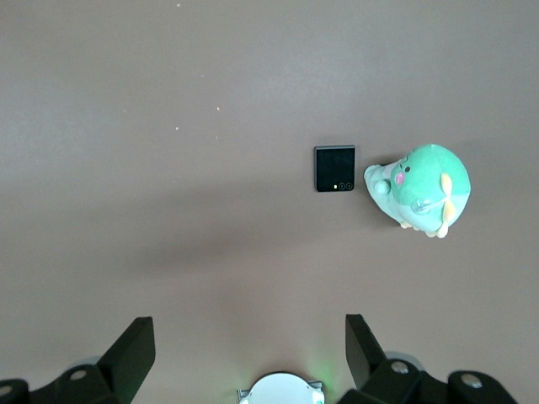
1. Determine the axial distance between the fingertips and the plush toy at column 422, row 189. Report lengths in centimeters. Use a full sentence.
Measured along the approach axis, the fingertips are short of the plush toy at column 422, row 189 by 27.7 centimeters.
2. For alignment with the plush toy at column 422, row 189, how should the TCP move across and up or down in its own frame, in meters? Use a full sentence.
In the end effector's frame, pointing the fingers straight at the plush toy at column 422, row 189 calls for a shift of 0.216 meters right and 0.046 meters up.
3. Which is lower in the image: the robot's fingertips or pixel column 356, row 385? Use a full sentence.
Pixel column 356, row 385 is lower in the image.
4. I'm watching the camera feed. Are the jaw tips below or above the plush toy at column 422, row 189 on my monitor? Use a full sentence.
The jaw tips appear below the plush toy at column 422, row 189 in the 2D image.
